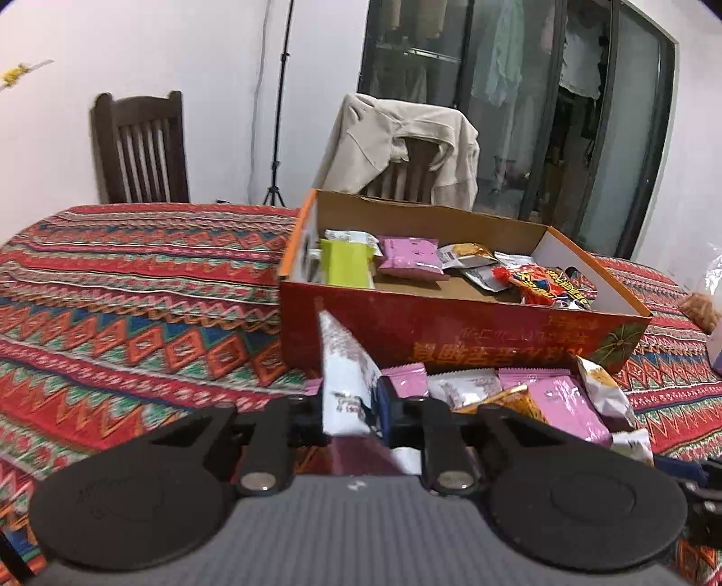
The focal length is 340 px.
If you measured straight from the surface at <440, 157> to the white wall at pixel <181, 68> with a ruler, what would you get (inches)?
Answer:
Around 35.8 inches.
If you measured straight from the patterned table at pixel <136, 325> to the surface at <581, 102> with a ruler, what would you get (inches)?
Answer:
Around 132.9 inches.
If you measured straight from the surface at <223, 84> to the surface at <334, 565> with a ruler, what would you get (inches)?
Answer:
Around 56.3 inches.
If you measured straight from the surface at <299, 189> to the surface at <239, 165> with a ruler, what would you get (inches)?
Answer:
Around 14.2 inches.
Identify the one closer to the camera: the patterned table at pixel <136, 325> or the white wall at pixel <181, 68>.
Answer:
It's the patterned table.
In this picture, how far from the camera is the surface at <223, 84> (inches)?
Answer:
40.8 inches from the camera.
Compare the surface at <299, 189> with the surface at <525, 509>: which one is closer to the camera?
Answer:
The surface at <525, 509> is nearer the lens.
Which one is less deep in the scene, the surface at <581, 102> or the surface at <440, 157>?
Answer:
That would be the surface at <440, 157>.
